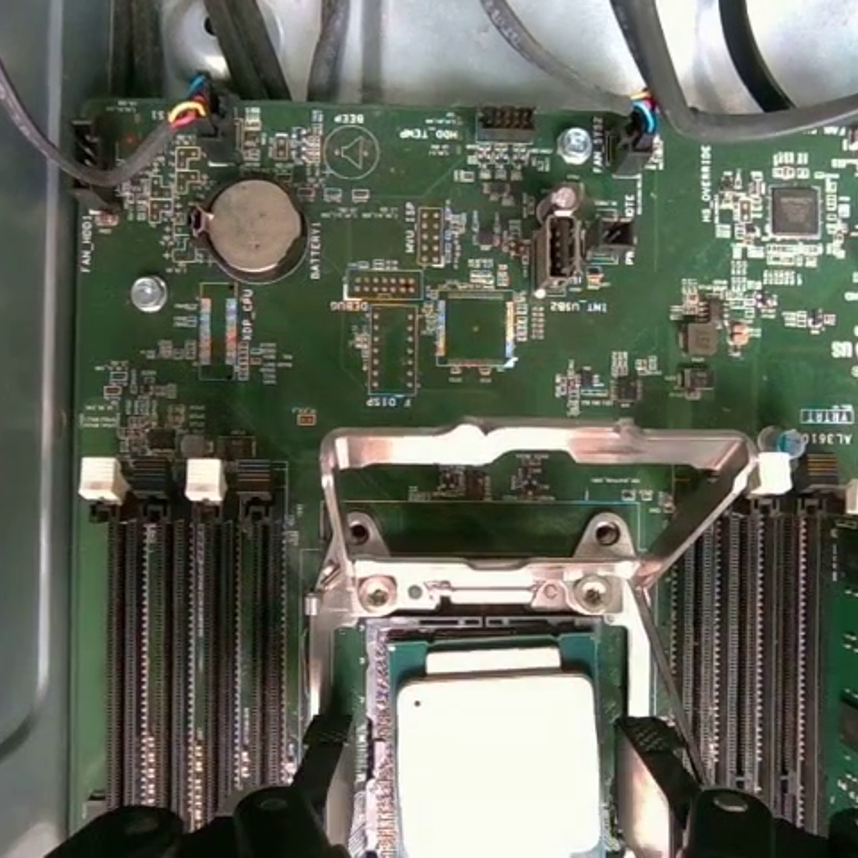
Q: How wide is the chip at (796, 206), so I know how far to open the claw? In centimeters, please.
A: 1.1 cm
Q: Report the depth value at the motherboard. In centimeters, please.
A: 15.8 cm
Q: Straight-line distance, the motherboard at (315, 269) to the chip at (796, 206)? In centimeters, please.
A: 11.1 cm
Q: From the camera, how far is the chip at (796, 206)? In centimeters, please.
A: 16.2 cm
